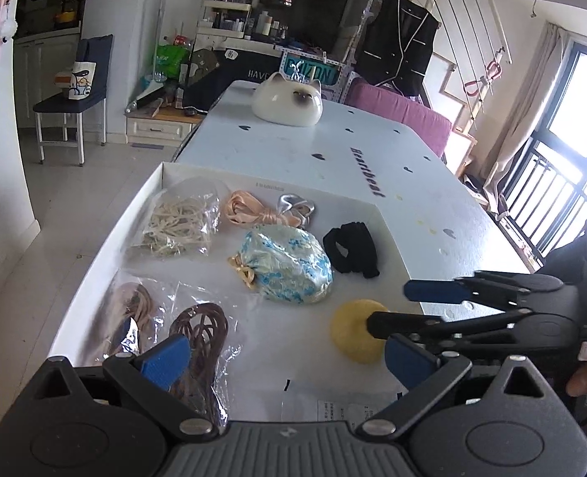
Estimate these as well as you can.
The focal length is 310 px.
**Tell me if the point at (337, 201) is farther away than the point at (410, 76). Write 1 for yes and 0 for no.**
0

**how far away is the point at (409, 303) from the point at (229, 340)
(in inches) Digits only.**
6.5

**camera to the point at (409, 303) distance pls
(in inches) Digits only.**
10.6

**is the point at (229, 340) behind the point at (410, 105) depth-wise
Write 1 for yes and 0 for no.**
0

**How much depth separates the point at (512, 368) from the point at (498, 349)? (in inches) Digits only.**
1.9

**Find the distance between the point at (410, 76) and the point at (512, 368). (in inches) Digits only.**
83.0

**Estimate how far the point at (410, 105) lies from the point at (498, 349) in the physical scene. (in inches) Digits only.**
78.2

